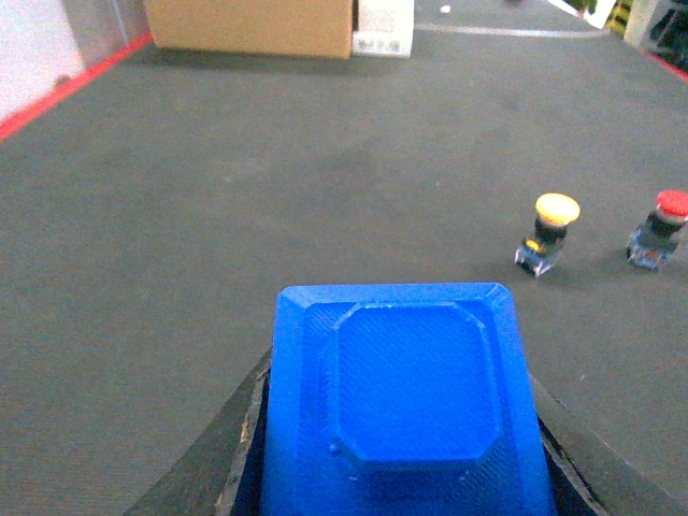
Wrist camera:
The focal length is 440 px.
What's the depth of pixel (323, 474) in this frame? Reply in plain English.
The range from the camera to pixel (323, 474) is 2.6 inches.
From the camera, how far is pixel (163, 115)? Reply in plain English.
In camera coordinates, pixel (163, 115) has a depth of 29.7 inches.
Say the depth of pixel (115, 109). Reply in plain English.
In this image, the depth of pixel (115, 109) is roughly 30.3 inches.
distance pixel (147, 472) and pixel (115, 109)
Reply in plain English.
The distance of pixel (147, 472) from pixel (115, 109) is about 27.3 inches.
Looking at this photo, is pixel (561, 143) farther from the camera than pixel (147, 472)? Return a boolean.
true
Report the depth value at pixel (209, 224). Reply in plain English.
The range from the camera to pixel (209, 224) is 20.3 inches.
